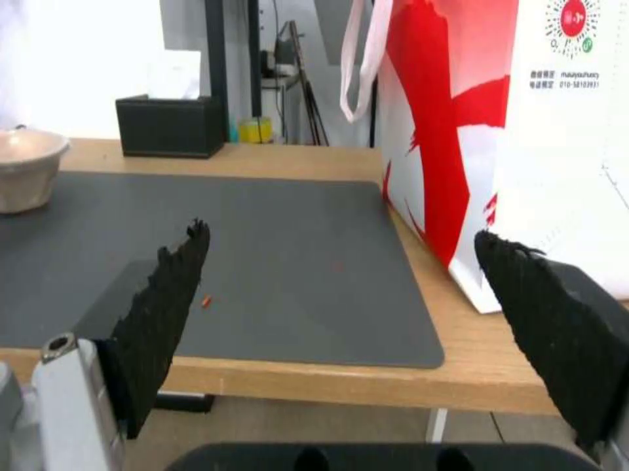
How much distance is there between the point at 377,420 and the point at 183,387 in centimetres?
110.0

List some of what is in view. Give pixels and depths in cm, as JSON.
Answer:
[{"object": "bowl", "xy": [27, 167], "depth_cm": 42.8}, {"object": "bag", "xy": [525, 130], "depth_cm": 25.6}]

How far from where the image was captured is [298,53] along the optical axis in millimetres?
2466

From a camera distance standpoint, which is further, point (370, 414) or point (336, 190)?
point (370, 414)

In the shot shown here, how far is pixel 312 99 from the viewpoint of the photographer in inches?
107.04

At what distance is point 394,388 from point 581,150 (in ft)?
0.709

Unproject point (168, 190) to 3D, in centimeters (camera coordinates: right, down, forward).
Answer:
(-25.7, -6.1, 54.6)

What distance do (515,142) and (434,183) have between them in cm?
7.7

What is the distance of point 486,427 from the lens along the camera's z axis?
115.9 centimetres

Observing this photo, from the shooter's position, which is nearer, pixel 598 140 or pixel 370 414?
pixel 598 140

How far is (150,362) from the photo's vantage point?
8.3 centimetres

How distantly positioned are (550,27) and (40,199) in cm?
64.4

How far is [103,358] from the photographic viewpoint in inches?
2.76

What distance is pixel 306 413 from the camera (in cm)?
122.0

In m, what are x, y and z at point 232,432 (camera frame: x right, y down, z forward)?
(-0.303, 0.538, 1.147)

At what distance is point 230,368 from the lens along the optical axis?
24.6 centimetres

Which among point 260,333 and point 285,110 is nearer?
point 260,333

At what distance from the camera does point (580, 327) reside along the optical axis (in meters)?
0.077
